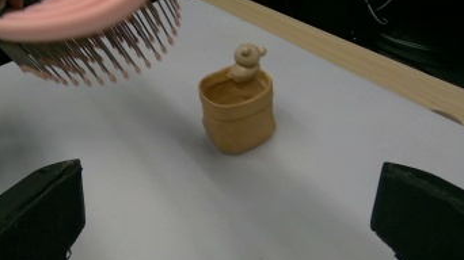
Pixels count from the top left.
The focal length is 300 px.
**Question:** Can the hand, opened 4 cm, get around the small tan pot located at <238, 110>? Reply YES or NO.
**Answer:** NO.

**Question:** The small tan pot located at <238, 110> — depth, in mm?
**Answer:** Around 290 mm.

